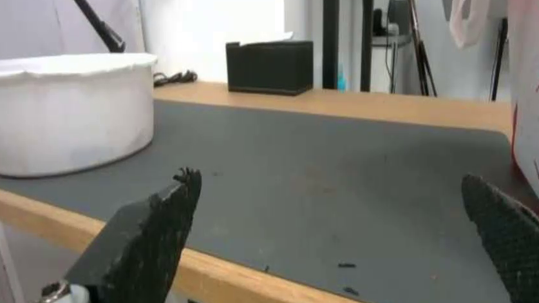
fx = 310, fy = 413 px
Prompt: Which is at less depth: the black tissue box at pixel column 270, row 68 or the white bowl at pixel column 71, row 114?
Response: It's the white bowl.

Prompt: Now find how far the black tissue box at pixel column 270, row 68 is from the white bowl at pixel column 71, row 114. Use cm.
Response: 48.7 cm or so.

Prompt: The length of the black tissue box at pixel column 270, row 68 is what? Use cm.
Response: Roughly 22.6 cm at its longest.

